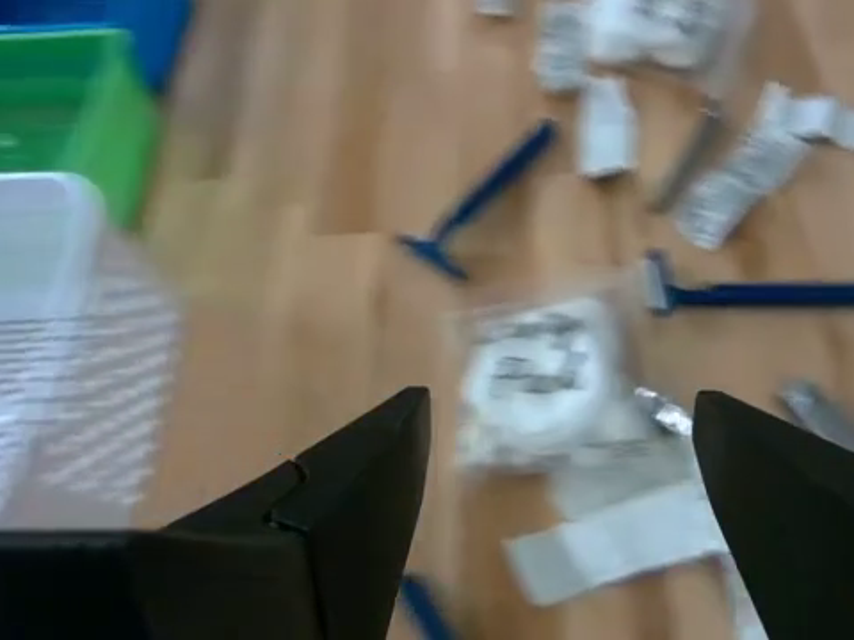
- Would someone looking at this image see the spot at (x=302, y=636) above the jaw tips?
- No
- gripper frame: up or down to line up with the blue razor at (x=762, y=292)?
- Down
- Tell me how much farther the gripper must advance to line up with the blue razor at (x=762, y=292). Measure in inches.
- Roughly 6.7in
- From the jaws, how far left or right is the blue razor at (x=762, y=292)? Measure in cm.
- Right: 11.0cm
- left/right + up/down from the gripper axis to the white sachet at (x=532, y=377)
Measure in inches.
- Left: 0.1in, then down: 1.8in
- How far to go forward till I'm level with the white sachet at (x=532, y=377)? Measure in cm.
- Roughly 12.0cm
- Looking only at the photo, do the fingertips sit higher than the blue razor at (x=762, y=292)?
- No
